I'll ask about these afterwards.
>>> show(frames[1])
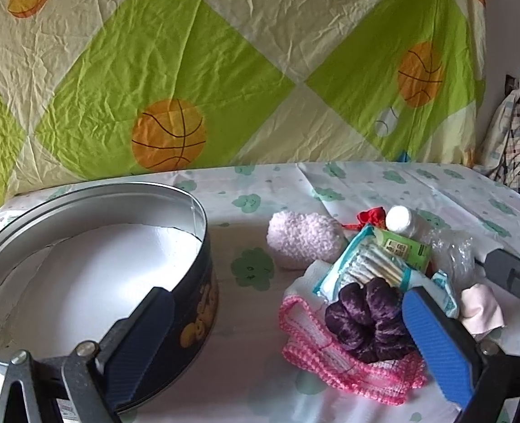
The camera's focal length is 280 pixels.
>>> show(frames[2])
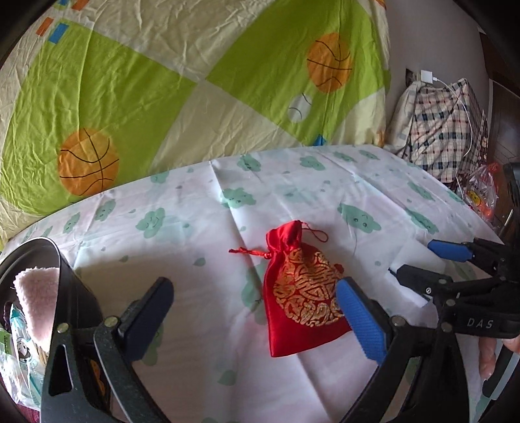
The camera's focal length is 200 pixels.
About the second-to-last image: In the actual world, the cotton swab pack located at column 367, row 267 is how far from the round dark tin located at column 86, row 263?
roughly 0.291 m
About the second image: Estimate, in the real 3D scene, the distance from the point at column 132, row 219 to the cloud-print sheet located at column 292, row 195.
roughly 0.239 m
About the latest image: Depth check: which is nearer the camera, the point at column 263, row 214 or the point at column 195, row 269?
the point at column 195, row 269
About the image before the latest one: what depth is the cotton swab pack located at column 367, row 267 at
roughly 0.181 m
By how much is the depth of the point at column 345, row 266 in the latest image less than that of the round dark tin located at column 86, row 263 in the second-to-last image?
0.092 m
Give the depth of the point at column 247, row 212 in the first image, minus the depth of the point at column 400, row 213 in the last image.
0.149 m
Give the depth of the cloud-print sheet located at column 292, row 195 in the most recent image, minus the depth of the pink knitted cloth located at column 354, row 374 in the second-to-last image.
0.127 m
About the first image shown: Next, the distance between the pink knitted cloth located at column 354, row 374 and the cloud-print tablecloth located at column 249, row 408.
roughly 0.072 m
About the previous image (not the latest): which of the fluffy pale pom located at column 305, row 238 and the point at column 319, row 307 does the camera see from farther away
the fluffy pale pom located at column 305, row 238
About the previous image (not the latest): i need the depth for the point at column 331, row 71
roughly 0.475 m
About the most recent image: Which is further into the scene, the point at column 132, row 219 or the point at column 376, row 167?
the point at column 376, row 167
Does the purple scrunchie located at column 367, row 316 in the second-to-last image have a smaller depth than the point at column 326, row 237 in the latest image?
yes
